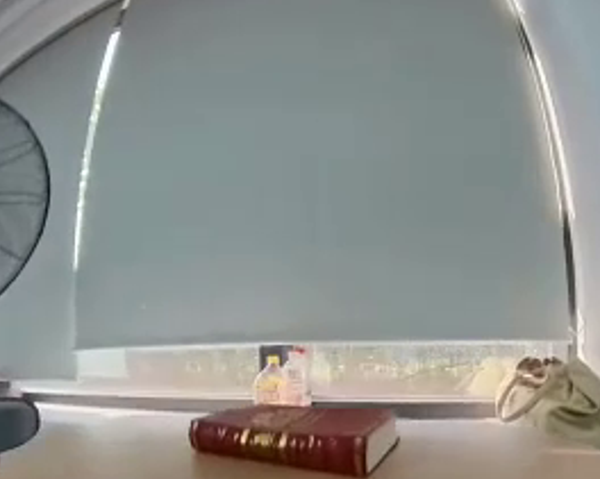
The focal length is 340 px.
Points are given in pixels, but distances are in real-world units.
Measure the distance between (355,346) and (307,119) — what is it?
28.98 inches

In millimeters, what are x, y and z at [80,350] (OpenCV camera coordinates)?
(-863, 372, 1183)

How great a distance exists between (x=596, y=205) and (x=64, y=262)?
1826 millimetres

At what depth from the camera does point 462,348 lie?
3.090ft

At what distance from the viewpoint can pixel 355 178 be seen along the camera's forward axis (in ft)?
3.481

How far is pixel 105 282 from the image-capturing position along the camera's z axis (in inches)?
48.07

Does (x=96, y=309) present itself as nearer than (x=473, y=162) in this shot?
No

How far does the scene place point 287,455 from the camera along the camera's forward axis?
343mm

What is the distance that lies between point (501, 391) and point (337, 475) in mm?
669

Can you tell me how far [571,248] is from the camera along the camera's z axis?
853mm

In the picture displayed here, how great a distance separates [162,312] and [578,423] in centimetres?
119.7

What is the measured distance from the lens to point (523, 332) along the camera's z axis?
80.9cm

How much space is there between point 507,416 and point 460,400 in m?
0.260

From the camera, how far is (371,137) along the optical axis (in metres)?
1.089

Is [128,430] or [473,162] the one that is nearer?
[128,430]

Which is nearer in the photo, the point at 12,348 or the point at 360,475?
the point at 360,475

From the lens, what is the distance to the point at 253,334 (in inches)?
39.44

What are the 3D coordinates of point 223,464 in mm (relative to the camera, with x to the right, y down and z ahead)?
(-102, 272, 361)

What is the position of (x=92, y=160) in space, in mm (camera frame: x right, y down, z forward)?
(-863, -381, 1425)

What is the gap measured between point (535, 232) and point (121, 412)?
1.519 m

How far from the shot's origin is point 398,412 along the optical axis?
0.897m

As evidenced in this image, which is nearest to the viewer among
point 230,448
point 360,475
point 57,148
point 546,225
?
point 360,475

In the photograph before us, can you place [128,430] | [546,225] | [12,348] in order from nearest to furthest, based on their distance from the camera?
[128,430]
[546,225]
[12,348]
